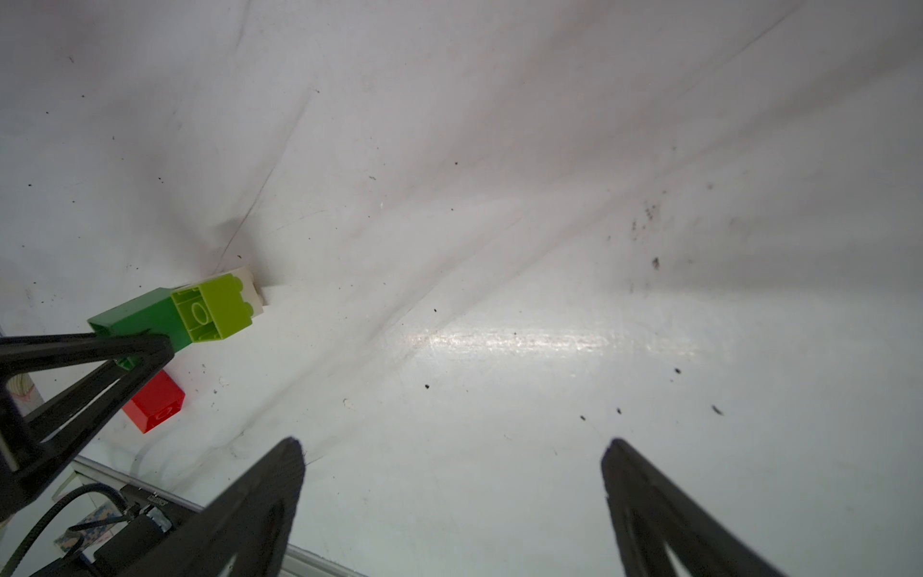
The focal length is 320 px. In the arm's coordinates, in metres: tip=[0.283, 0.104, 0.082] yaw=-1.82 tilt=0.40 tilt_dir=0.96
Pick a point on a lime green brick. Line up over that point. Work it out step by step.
Lime green brick: at (213, 309)
Where the gripper would land: (508, 340)
Gap right in the picture ≈ -0.159 m
Gap up in the picture ≈ 0.004 m
Picture right, in the arm's axes = (cos(yaw), sin(yaw)) = (cos(-1.82), sin(-1.82)) = (-0.247, -0.969)
Picture up, in the arm's axes = (-sin(yaw), cos(yaw)) = (0.969, -0.247)
Move = gap right · picture right + gap up · picture up = -0.159 · (-0.247, -0.969) + 0.004 · (0.969, -0.247) = (0.043, 0.153) m
Goal = tip + move = (0.283, 0.104) + (0.043, 0.153) = (0.326, 0.257) m
Distance to move = √(0.043² + 0.153²) = 0.159 m
Lined up before moving (within 0.02 m)? 0.159 ≥ 0.02, so no
